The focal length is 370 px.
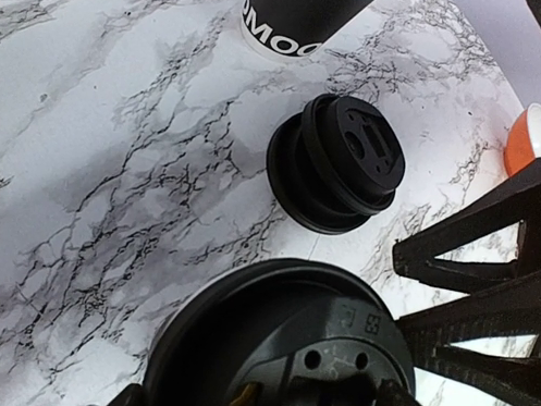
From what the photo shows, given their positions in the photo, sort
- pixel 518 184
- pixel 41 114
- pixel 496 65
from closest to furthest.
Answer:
pixel 518 184, pixel 41 114, pixel 496 65

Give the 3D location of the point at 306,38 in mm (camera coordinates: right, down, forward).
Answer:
(25, -112, 233)

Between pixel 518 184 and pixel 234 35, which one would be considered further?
pixel 234 35

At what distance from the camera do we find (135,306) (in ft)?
0.610

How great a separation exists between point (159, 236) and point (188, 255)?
0.065 ft

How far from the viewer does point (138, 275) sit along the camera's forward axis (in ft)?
0.626

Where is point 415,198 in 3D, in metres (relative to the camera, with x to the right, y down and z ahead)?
(0.119, -0.004, 0.287)

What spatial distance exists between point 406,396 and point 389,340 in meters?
0.021

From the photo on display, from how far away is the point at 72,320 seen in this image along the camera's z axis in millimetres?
170

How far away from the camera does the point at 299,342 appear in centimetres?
8.3

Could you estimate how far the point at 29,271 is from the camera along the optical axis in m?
0.167

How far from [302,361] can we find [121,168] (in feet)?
0.533

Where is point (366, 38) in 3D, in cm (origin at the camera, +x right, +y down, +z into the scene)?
(9.1, -15.5, 31.6)

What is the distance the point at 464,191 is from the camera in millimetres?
317

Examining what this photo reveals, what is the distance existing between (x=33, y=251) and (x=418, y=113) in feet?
1.059

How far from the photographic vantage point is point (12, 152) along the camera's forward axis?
177 mm

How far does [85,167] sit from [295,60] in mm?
169

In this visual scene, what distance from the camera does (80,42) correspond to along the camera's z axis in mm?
209

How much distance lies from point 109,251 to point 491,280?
0.189 metres

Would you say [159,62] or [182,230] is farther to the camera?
[159,62]

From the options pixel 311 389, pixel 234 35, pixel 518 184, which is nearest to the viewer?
pixel 311 389

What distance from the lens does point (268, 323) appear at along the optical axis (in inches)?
3.24
